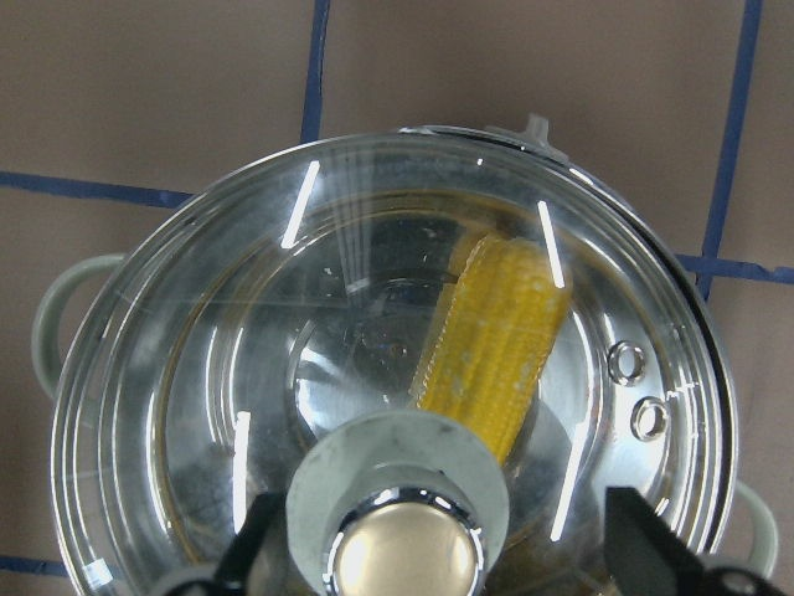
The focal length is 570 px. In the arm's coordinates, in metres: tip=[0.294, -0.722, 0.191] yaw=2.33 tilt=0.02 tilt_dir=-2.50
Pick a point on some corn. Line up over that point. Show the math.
Corn: pixel (505, 307)
Going straight down, the gripper lands at: (443, 509)
Error right in the image ≈ 0.034 m
Error up in the image ≈ 0.049 m
Image right, in the arm's axes = (cos(yaw), sin(yaw)) = (cos(2.33), sin(2.33)) = (-0.688, 0.725)
Image up, in the arm's axes = (-sin(yaw), cos(yaw)) = (-0.725, -0.688)
Move = error right · image right + error up · image up = 0.034 · (-0.688, 0.725) + 0.049 · (-0.725, -0.688) = (-0.059, -0.009) m
Goal = tip + move = (0.294, -0.722) + (-0.059, -0.009) = (0.235, -0.731) m
Distance to move = √((-0.059)² + (-0.009)²) = 0.060 m
Lined up to begin with (within 0.02 m)? 0.060 ≥ 0.02, so no
